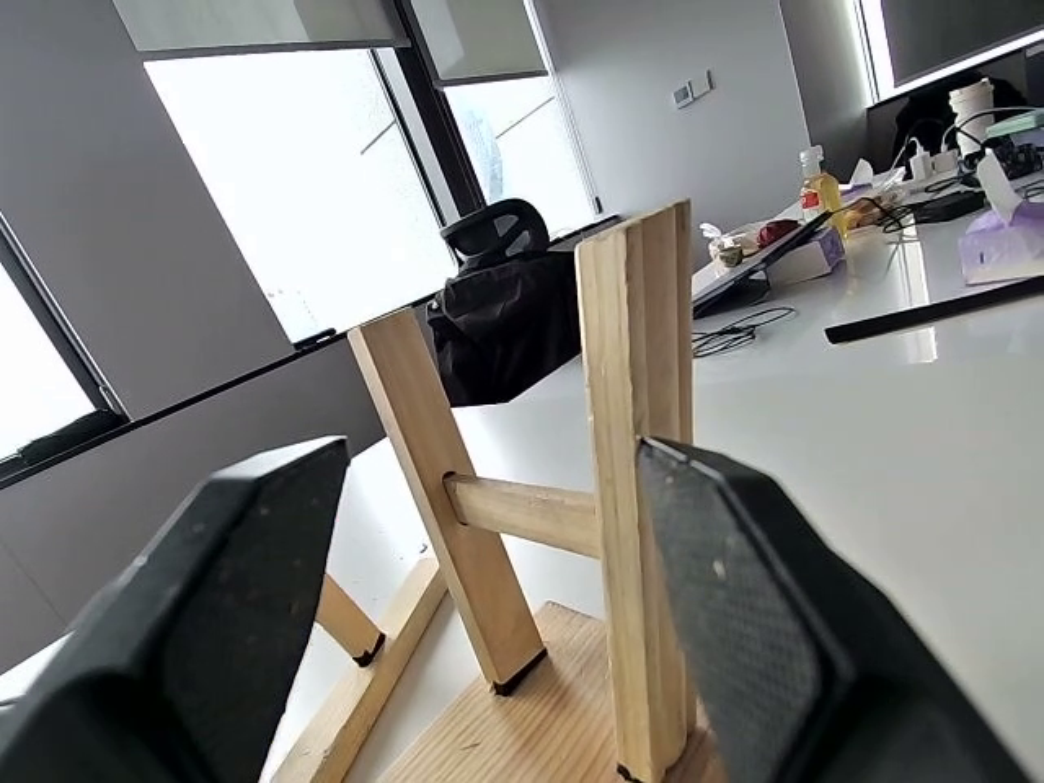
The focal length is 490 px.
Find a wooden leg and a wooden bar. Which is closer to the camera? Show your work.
Wooden leg: at (389, 346), depth ~ 27.2 cm
Wooden bar: at (557, 517), depth ~ 21.9 cm
Depths: 21.9 < 27.2
Closer: wooden bar
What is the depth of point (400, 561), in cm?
50.4
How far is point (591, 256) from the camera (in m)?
0.15
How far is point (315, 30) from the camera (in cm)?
167.1
